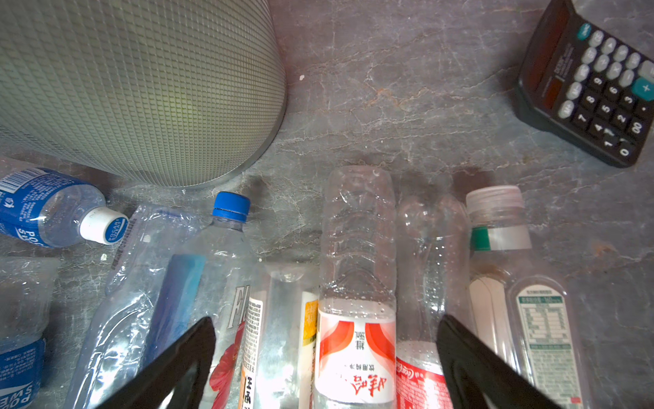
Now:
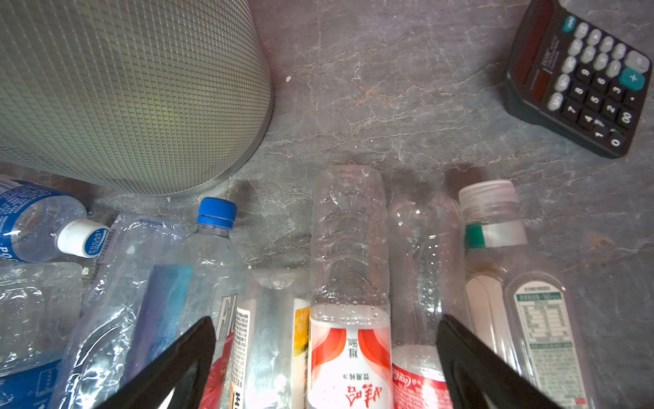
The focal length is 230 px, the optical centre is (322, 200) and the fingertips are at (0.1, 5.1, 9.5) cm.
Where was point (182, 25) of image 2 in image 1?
[206, 18]
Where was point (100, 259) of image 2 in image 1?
[122, 247]
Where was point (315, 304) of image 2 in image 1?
[324, 298]
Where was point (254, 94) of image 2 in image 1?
[269, 92]
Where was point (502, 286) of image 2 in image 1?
[505, 289]
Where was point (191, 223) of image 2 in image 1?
[205, 215]
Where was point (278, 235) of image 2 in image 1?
[288, 230]
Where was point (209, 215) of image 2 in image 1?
[224, 209]
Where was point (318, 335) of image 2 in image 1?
[327, 326]
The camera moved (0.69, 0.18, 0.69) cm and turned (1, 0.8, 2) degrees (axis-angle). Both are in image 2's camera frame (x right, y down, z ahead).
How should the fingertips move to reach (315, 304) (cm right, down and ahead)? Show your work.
In image 1: (324, 298)
Lens distortion: small
Without the rotation = (324, 298) rotated by (-1, -0.8, -2) degrees = (324, 303)
Parallax in x = 324 - 315 = 9 px, too small to triangulate
Depth by eye: about 16.4 cm
Right of the camera: about -0.5 cm
Down from the camera: about 6.9 cm
Offset = (right, down, depth) - fingertips = (-0.5, 6.9, 16.4) - (0.1, 5.1, 9.5) = (-0.6, 1.8, 6.9) cm
Is that point where the fingertips would close? no
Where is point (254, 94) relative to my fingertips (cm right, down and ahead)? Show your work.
In image 1: (269, 92)
Lens distortion: small
Without the rotation = (269, 92) rotated by (-1, -0.8, -2) degrees = (262, 98)
Parallax in x = 262 - 254 = 8 px, too small to triangulate
Depth by eye: about 21.8 cm
Right of the camera: about -6.5 cm
Down from the camera: about -9.3 cm
Offset = (right, down, depth) - fingertips = (-6.5, -9.3, 21.8) - (0.1, 5.1, 9.5) = (-6.6, -14.4, 12.3) cm
Is that point where the fingertips would close? no
